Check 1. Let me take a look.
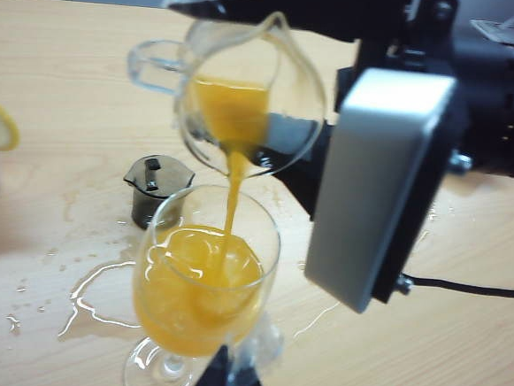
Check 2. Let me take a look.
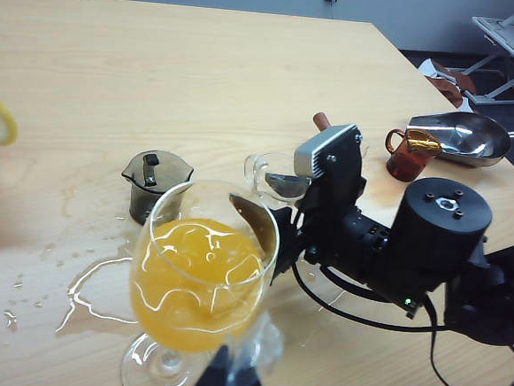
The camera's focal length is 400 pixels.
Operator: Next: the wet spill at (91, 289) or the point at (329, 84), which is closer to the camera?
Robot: the wet spill at (91, 289)
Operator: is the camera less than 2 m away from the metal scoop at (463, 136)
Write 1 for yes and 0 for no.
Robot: 1
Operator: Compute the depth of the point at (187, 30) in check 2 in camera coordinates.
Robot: 0.712 m
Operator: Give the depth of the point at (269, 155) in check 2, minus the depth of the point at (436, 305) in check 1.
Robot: 0.091 m
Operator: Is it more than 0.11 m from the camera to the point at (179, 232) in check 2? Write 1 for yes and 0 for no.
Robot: 1
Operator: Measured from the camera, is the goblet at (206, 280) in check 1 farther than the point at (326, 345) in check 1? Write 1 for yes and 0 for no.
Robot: 0
